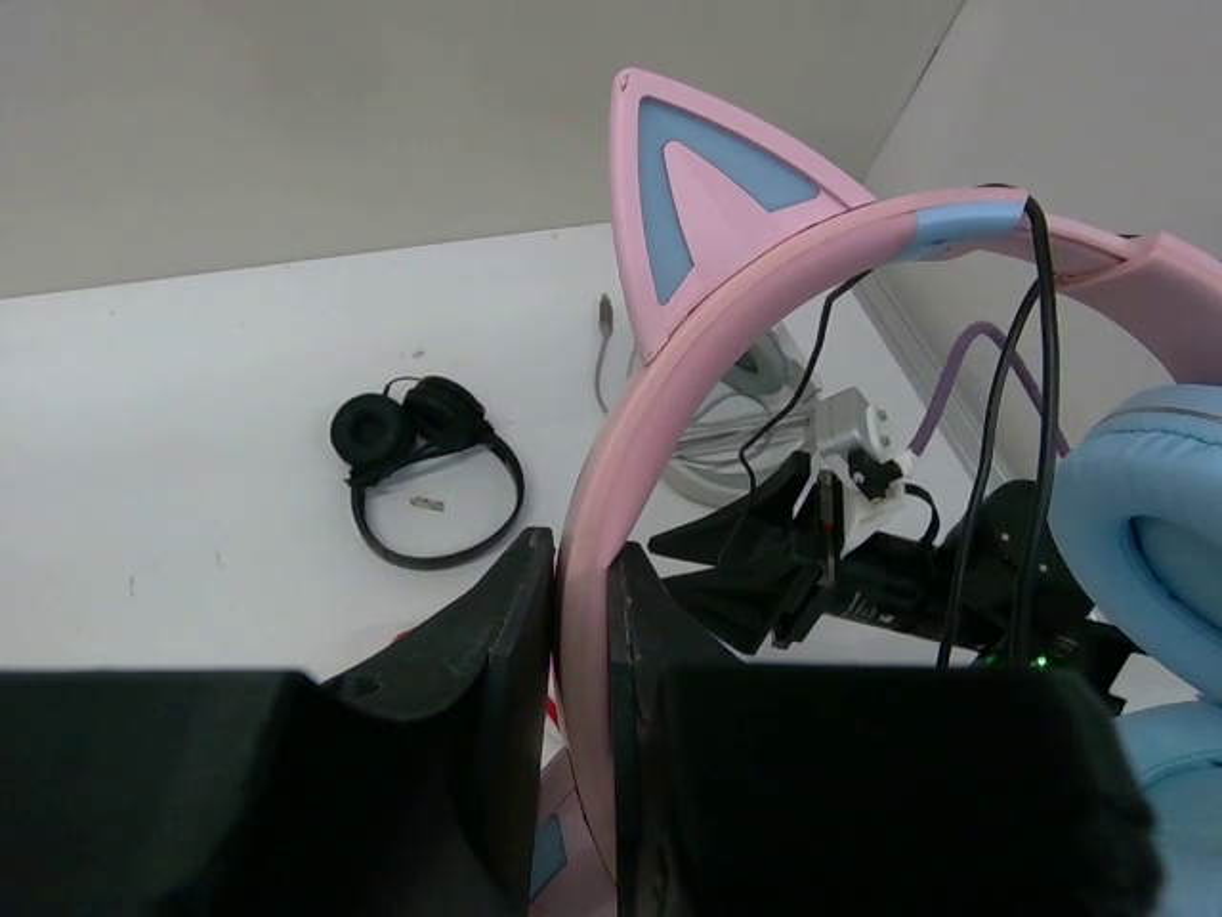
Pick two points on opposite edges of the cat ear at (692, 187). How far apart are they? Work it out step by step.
Physical size ≈ 4.0 cm
Edge pixels: (616, 81), (747, 263)
Apparent size = √((747 - 616)² + (263 - 81)²) = 224 px
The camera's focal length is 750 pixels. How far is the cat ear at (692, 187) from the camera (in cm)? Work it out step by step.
Distance from the camera = focal length × physical size / apparent size = 750 × 4.0 / 224 = 13.4 cm
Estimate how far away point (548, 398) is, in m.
0.751
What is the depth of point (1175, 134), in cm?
63.4
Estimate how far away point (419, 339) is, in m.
0.758
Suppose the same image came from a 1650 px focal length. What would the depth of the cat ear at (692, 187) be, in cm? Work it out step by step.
Distance from the camera = focal length × physical size / apparent size = 1650 × 4.0 / 224 = 29.5 cm
